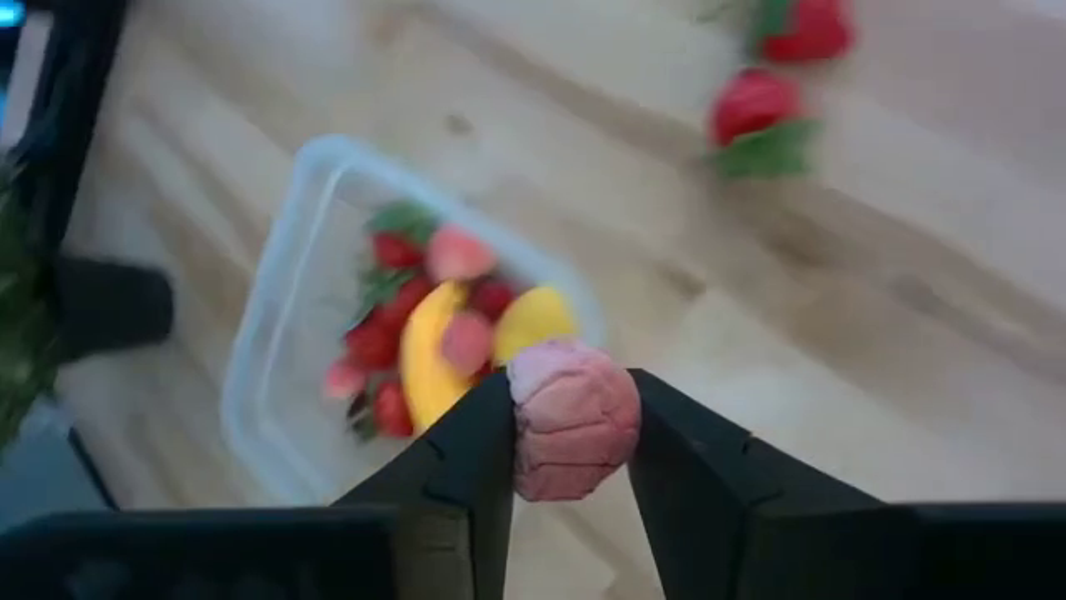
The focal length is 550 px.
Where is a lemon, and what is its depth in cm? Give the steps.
Location: (537, 317)
Endpoints: (495, 335), (570, 307)
Apparent size = sqrt((570 - 495)^2 + (335 - 307)^2) = 80 px
Real size ≈ 3.7 cm
Depth = focal length * real size / apparent size = 550 * 3.7 / 80 = 25.4 cm
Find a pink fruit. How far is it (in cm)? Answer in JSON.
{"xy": [572, 415], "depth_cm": 9.4}
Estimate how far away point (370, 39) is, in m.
0.33
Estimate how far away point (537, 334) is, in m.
0.23
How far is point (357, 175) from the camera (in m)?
0.27
